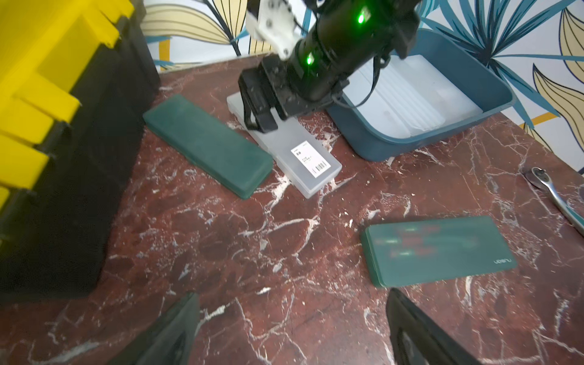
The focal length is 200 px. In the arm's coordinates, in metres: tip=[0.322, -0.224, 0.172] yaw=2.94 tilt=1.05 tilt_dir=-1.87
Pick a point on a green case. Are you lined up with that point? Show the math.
Green case: pixel (211, 146)
Where the gripper would land, going straight down: (269, 312)
Gap right in the image ≈ -0.094 m
Gap up in the image ≈ 0.189 m
Image right, in the arm's axes = (cos(yaw), sin(yaw)) = (cos(2.94), sin(2.94)) = (-0.980, 0.200)
Image up, in the arm's axes = (-sin(yaw), cos(yaw)) = (-0.200, -0.980)
Move = gap right × image right + gap up × image up = -0.094 × (-0.980, 0.200) + 0.189 × (-0.200, -0.980) = (0.054, -0.204) m
New position = tip + move = (0.322, -0.224) + (0.054, -0.204) = (0.376, -0.428) m
Length of the move = √(0.054² + (-0.204)²) = 0.211 m
Lined up (within 0.02 m)? 0.211 ≥ 0.02, so no
